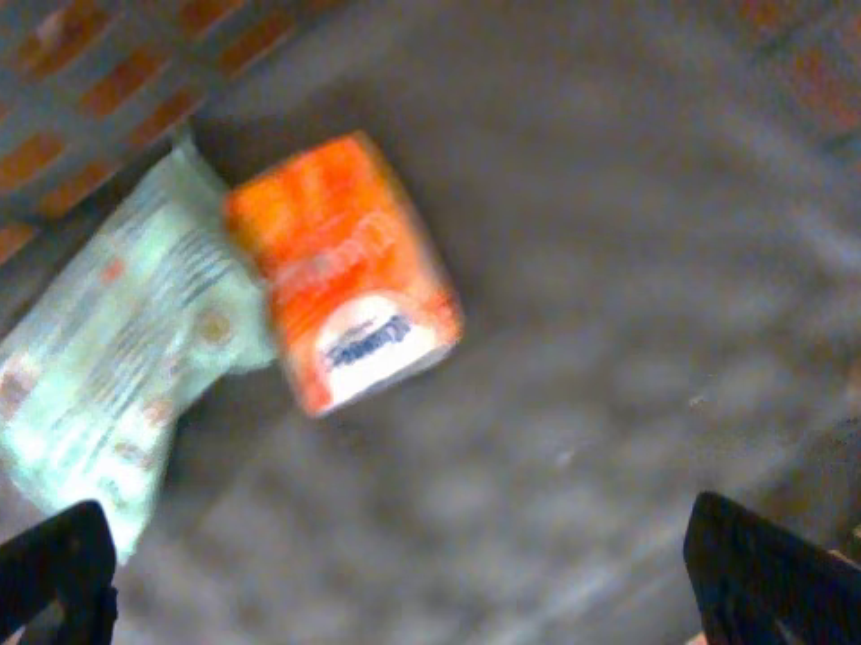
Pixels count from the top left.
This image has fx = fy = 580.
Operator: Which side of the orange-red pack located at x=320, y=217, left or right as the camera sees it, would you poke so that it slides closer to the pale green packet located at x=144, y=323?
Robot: right
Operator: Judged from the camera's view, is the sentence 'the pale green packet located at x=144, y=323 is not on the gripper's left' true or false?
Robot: false
